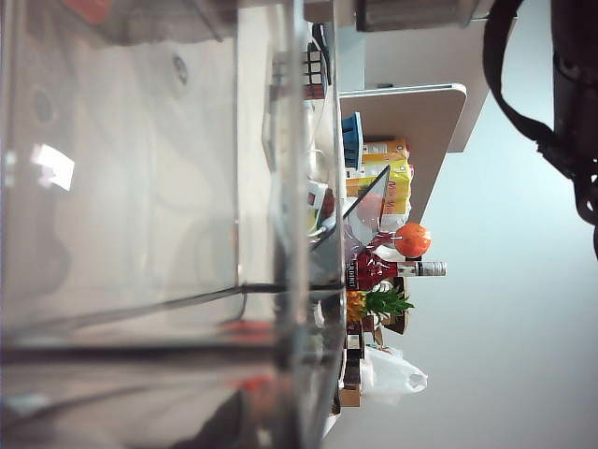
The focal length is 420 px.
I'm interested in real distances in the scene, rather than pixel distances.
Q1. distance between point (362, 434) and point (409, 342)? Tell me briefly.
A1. Roughly 0.31 m in a straight line.

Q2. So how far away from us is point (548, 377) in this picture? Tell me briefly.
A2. 1.27 m, roughly.

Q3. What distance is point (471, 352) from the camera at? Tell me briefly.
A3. Its depth is about 1.30 m.

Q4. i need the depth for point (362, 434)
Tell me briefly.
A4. It's roughly 1.27 m from the lens.

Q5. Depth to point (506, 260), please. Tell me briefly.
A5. It's about 1.35 m away.

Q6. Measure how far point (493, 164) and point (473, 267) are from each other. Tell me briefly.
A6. Around 0.36 m.

